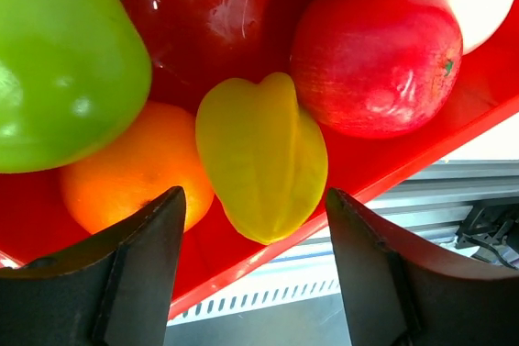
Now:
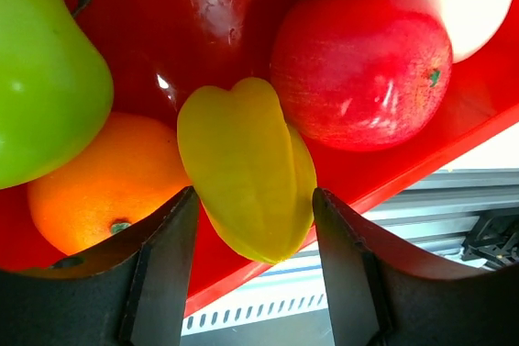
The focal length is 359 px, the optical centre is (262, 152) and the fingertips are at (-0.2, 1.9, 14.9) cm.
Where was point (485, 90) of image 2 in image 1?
[486, 83]
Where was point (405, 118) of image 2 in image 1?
[423, 106]
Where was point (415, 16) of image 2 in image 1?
[434, 10]
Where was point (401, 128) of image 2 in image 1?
[418, 115]
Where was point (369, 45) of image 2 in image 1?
[392, 36]
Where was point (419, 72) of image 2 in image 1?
[437, 62]
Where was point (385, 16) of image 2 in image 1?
[405, 10]
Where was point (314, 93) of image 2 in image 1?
[338, 82]
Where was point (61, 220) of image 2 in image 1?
[95, 201]
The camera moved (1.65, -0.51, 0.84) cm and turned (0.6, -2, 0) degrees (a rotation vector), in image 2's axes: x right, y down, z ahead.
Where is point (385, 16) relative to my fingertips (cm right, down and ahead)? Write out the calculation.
In image 1: (405, 10)
Lens distortion: small
Corrected for the turn = (405, 10) rotated by (-0.6, 2, 0) degrees = (419, 12)
Parallax in x = 419 - 385 = 34 px
Pixels from centre = 419 - 262 = 157 px
Depth = (focal length * move right - pixels from centre * move ahead) / parallax = (359 * 1.65 - 157 * 0.84) / 34 = (592.35 - 131.88) / 34 = 460.47 / 34 = 13.5 cm
Right of the camera = (x - centre x) * depth / focal length = (385 - 262) * 13.5 / 359 = 4.6 cm
Down from the camera = (y - centre y) * depth / focal length = (16 - 152) * 13.5 / 359 = -5.1 cm
From the fingertips = (right, down, depth) - fingertips = (4.6, -5.1, 13.5) - (-0.2, 1.9, 14.9) = (4.8, -7.0, -1.4) cm
Between the fingers? no
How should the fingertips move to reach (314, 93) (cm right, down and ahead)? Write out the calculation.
In image 1: (338, 82)
Lens distortion: small
Corrected for the turn = (338, 82) rotated by (-0.6, 2, 0) degrees = (351, 85)
Parallax in x = 351 - 314 = 37 px
Pixels from centre = 351 - 262 = 89 px
Depth = (focal length * move right - pixels from centre * move ahead) / parallax = (359 * 1.65 - 89 * 0.84) / 37 = (592.35 - 74.76) / 37 = 517.59 / 37 = 14.0 cm
Right of the camera = (x - centre x) * depth / focal length = (314 - 262) * 14.0 / 359 = 2.0 cm
Down from the camera = (y - centre y) * depth / focal length = (93 - 152) * 14.0 / 359 = -2.3 cm
From the fingertips = (right, down, depth) - fingertips = (2.0, -2.3, 14.0) - (-0.2, 1.9, 14.9) = (2.2, -4.2, -0.9) cm
Between the fingers? no
